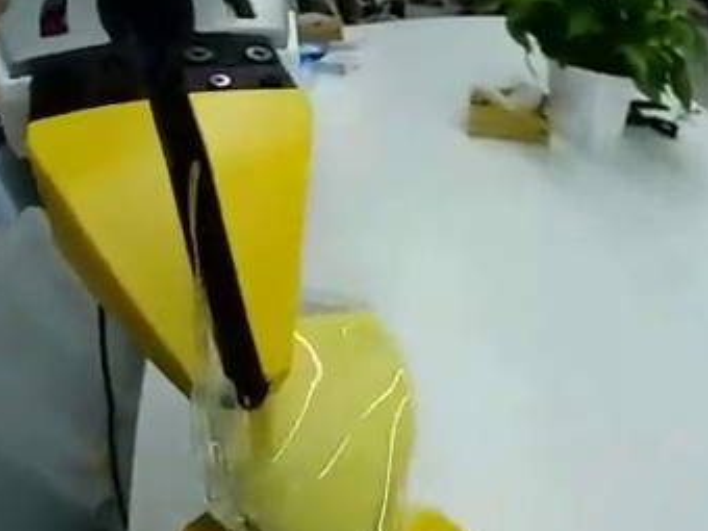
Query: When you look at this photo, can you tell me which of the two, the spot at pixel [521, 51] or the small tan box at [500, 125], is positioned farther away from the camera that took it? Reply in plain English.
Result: For the spot at pixel [521, 51] versus the small tan box at [500, 125], the deeper object is the spot at pixel [521, 51].
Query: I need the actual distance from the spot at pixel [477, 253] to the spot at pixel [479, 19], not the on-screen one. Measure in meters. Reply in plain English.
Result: The direct distance between the spot at pixel [477, 253] and the spot at pixel [479, 19] works out to 1.567 metres.
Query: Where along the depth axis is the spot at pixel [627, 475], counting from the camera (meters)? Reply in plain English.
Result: Measured from the camera, the spot at pixel [627, 475] is 0.249 metres away.
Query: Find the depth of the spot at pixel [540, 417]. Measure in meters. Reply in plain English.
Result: The spot at pixel [540, 417] appears at a camera distance of 0.300 metres.
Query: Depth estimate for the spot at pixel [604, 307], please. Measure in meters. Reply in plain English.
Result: The spot at pixel [604, 307] is at a depth of 0.375 metres.
